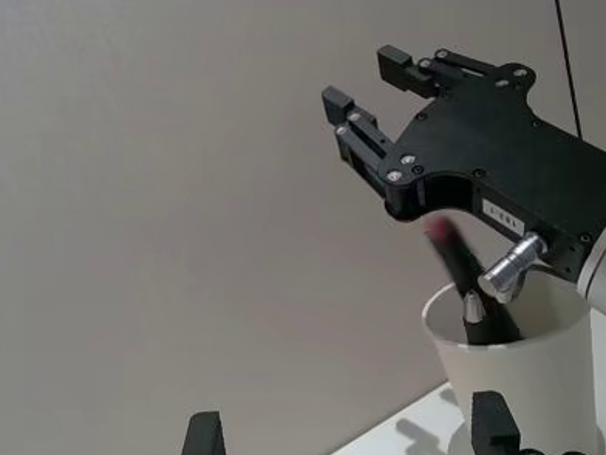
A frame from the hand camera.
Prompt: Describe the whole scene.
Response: A black two-fingered robot gripper reaches in from the right, in front of a plain greyish wall. Below it, a white cup holding dark pen-like items stands near a white surface. The tips of another dark gripper show at the bottom edge of the view.

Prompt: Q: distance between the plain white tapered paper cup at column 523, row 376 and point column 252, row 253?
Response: About 18.2 centimetres

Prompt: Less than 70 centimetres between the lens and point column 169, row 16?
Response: Yes

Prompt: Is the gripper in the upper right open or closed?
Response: Open

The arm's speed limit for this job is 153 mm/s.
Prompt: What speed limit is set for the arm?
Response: 153 mm/s

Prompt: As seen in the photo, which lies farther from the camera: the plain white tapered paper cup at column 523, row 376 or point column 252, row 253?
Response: Point column 252, row 253

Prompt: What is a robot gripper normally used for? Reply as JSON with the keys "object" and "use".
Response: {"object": "robot gripper", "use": "grasping and moving objects"}

